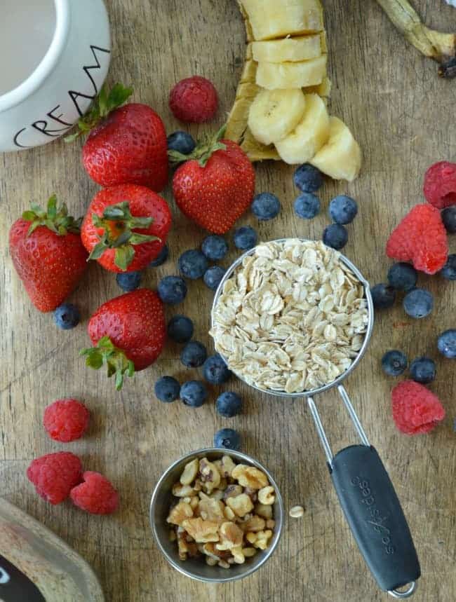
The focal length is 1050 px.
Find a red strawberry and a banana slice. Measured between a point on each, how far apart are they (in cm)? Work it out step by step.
Red strawberry: at (48, 254), depth ≈ 52.3 cm
Banana slice: at (292, 73), depth ≈ 52.4 cm
Gap across the image ≈ 15.2 cm
Depth gap = 52.4 − 52.3 = 0.1 cm
Straight-line distance = √(gap across the image² + depth gap²) = √(15.2² + 0.1²) = 15.2 cm
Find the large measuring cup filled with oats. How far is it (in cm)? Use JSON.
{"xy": [311, 356], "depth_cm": 50.9}
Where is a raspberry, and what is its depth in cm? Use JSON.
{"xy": [420, 240], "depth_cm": 51.6}
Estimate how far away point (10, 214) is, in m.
0.556
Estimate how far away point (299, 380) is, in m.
0.510
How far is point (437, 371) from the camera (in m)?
0.543
